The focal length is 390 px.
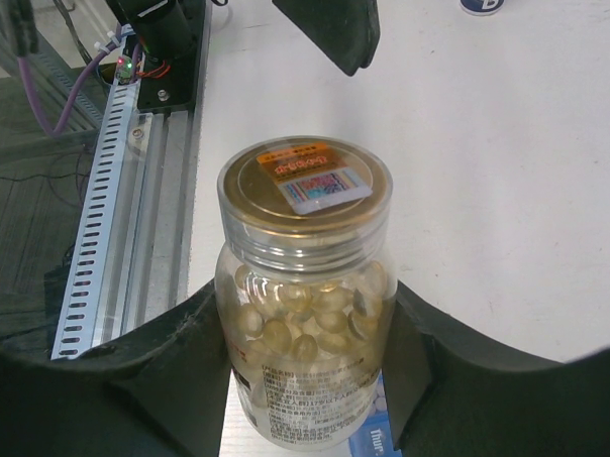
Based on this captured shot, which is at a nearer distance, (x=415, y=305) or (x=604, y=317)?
(x=415, y=305)

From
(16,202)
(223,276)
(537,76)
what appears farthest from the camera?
(16,202)

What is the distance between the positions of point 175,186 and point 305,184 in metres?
0.371

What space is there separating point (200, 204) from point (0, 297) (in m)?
1.071

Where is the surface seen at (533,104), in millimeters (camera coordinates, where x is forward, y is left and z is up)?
(404, -239, 130)

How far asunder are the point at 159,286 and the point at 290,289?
32.3 centimetres

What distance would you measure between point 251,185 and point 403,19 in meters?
0.486

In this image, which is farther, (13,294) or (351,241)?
(13,294)

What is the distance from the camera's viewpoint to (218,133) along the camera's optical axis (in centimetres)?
44.2

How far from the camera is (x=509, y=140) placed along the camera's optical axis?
390mm

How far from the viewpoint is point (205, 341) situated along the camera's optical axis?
99 millimetres

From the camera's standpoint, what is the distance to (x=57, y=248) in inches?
45.50

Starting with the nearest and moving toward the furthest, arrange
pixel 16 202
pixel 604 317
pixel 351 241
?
pixel 351 241 < pixel 604 317 < pixel 16 202

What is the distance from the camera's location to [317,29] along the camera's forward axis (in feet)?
0.468

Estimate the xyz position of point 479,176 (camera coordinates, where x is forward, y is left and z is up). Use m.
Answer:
(0.378, -0.169, 0.051)

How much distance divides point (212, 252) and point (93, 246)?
132mm

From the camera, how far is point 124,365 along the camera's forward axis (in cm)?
6.2

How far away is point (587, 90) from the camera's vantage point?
0.404m

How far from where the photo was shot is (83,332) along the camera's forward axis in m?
0.367

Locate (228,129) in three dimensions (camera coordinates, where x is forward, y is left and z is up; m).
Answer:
(0.443, 0.085, 0.111)

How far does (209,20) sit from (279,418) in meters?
0.546

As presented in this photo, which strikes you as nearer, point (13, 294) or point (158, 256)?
point (158, 256)

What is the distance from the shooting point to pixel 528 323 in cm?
31.6
